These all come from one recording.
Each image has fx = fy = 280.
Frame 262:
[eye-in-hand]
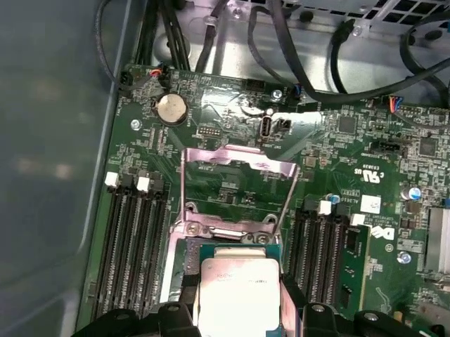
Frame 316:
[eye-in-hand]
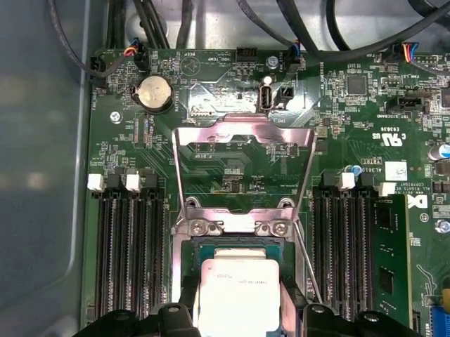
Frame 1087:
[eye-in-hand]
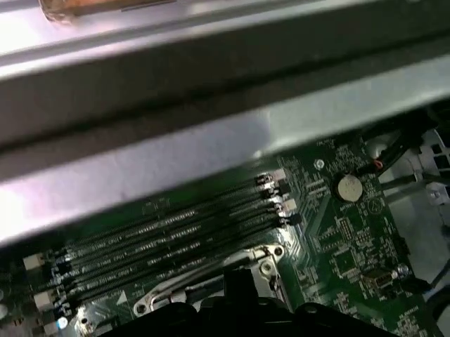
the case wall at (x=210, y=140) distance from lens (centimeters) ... 3.7
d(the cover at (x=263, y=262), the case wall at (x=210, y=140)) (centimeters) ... 16.0
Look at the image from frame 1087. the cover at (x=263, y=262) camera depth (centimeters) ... 18.1
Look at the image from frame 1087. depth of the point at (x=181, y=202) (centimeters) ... 18.0
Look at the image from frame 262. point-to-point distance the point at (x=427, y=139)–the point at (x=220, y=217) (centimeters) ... 15.5
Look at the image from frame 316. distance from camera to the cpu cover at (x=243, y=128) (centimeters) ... 11.5
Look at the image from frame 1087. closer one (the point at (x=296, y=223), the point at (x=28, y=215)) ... point at (x=28, y=215)
